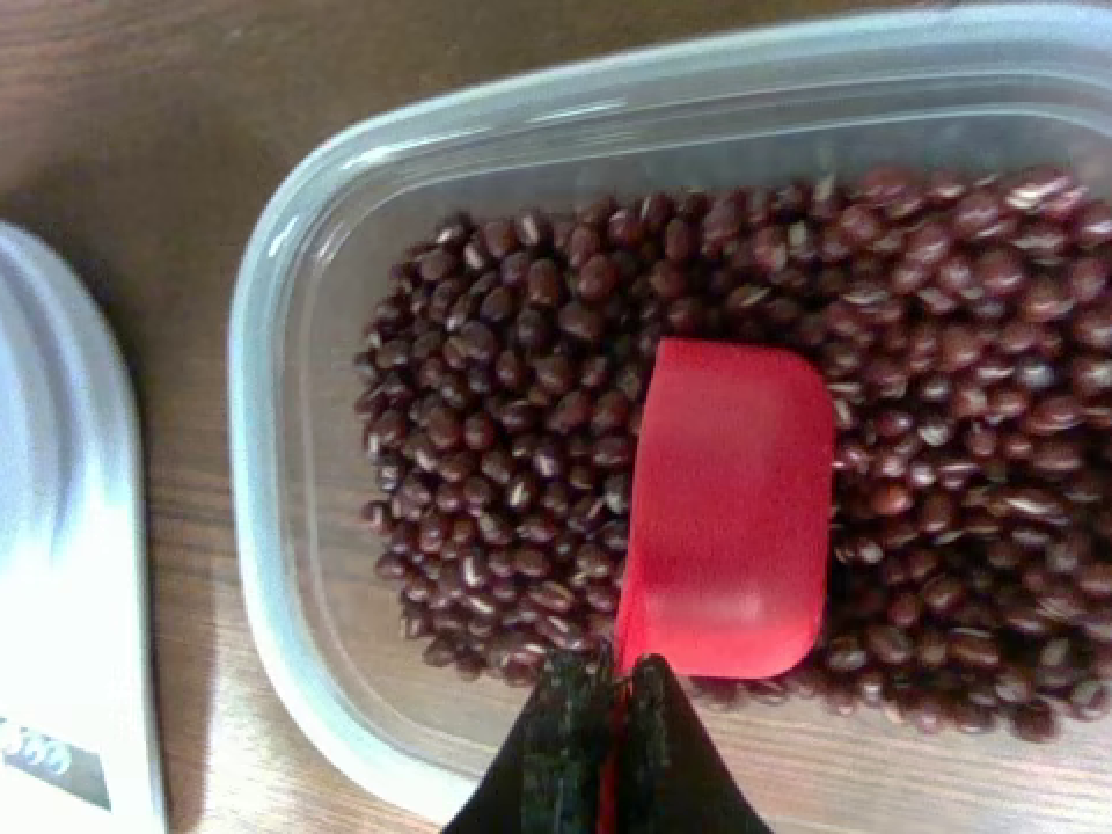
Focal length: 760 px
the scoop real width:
3.0 cm
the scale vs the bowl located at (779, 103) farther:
the scale
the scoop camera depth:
11.0 cm
